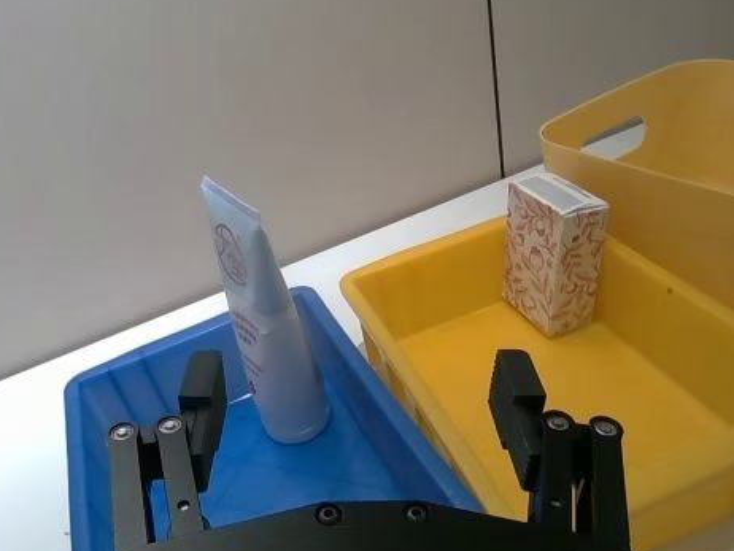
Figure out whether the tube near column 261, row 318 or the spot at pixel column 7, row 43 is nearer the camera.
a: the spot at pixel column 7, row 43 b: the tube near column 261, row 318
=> b
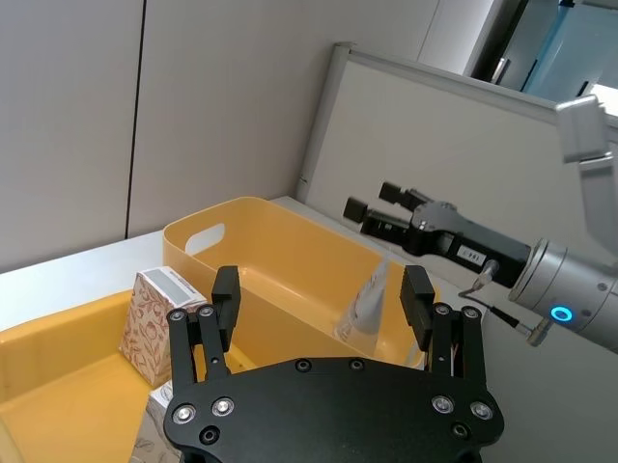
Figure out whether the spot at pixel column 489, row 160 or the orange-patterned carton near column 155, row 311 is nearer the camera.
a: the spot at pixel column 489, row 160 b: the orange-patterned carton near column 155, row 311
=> b
